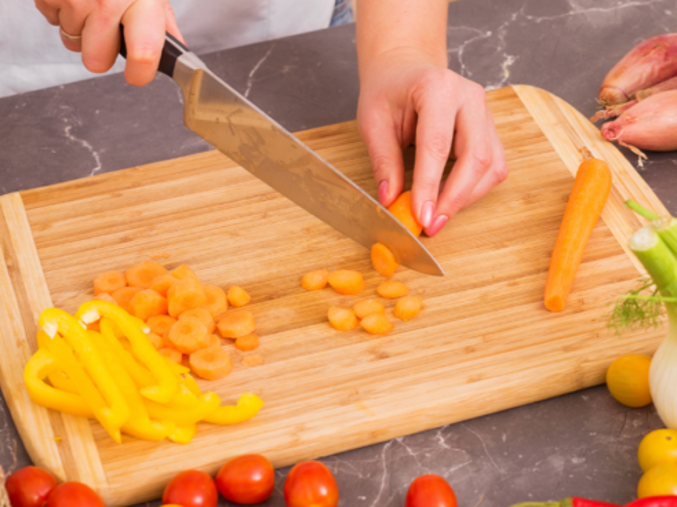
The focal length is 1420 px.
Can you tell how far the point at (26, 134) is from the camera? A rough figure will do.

1008 millimeters

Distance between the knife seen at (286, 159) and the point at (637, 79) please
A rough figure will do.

262 millimeters

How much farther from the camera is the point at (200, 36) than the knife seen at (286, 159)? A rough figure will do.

259 millimeters

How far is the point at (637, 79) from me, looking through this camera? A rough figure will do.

956 millimeters

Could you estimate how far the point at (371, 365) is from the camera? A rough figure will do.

807 millimeters

